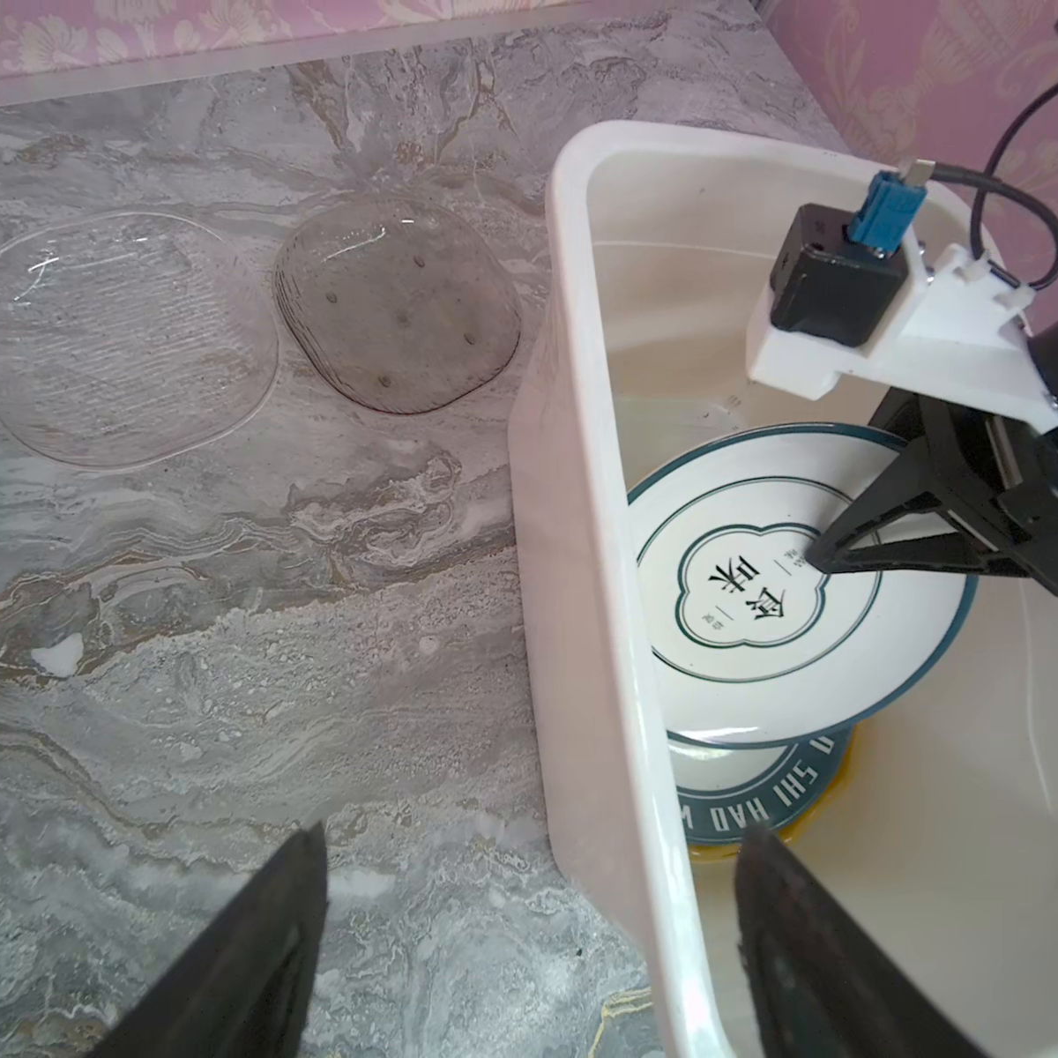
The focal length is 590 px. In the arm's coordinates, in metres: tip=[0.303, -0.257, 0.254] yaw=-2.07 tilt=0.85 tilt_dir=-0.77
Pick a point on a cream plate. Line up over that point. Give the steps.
Cream plate: pixel (788, 648)
Going straight down, the gripper lands at: (403, 780)
Offset right in the picture ≈ 0.172 m
Offset up in the picture ≈ 0.056 m
Picture right, in the arm's axes = (cos(yaw), sin(yaw)) = (cos(-2.07), sin(-2.07)) = (-0.479, -0.878)
Picture up, in the arm's axes = (-sin(yaw), cos(yaw)) = (0.878, -0.479)
Move = offset right × picture right + offset up × picture up = 0.172 × (-0.479, -0.878) + 0.056 × (0.878, -0.479) = (-0.033, -0.178) m
New position = tip + move = (0.303, -0.257) + (-0.033, -0.178) = (0.270, -0.435) m
Distance to move = √((-0.033)² + (-0.178)²) = 0.181 m
Lined up to begin with (within 0.02 m)? 0.181 ≥ 0.02, so no
